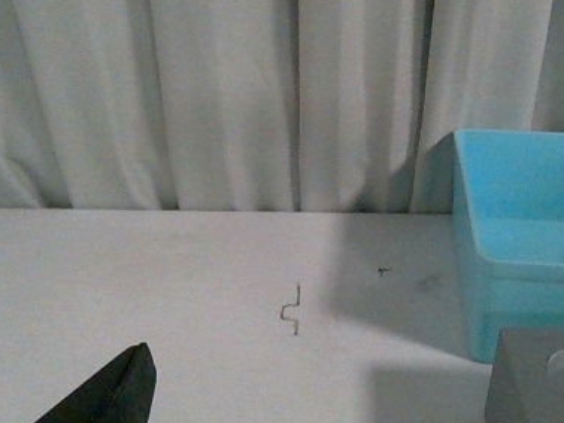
Q: Tell which is farther away: point <491, 291> or point <75, 337>.
A: point <75, 337>
Q: depth of point <235, 48>
A: 562 millimeters
Q: Let me know whether point <390, 279> is farther from the camera than 700 millimeters. Yes or no?
A: no
Q: How far off is point <197, 149> from whoever took this picture?
A: 623 millimeters
Q: 900 millimeters: is point <47, 167> farther than that from the camera? Yes or no?
A: no
